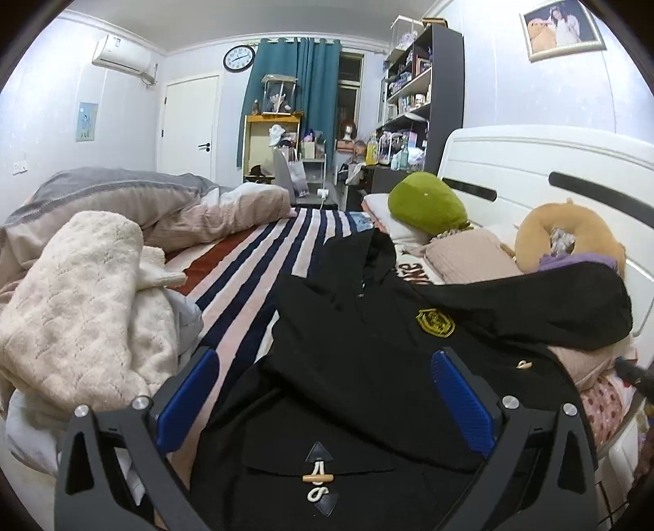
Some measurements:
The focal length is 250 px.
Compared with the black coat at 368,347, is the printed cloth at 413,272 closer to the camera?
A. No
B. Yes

A

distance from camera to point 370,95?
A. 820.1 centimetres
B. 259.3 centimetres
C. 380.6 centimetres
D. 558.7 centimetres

B

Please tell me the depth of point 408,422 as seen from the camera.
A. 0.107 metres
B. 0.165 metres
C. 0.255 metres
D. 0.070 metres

C

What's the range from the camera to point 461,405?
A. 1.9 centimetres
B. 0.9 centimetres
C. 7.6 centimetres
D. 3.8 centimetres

C

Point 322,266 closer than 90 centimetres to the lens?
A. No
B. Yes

B

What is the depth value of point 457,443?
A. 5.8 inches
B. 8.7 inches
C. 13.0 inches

B

